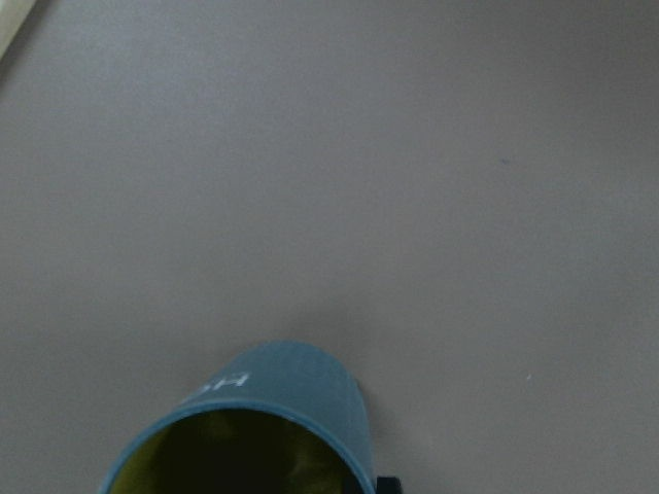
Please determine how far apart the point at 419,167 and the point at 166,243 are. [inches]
Straight-line distance, the point at 419,167 to the point at 166,243: 5.7 inches.

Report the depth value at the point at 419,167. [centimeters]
From where the picture was taken, the point at 419,167 is about 25.6 centimeters away.

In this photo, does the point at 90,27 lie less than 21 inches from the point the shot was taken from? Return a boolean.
True

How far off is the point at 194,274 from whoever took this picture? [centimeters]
Along the camera's viewing axis, the point at 194,274 is 25.8 centimeters out.

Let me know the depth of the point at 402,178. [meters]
The distance from the camera to the point at 402,178 is 0.256 meters.

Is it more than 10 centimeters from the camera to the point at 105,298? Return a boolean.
True

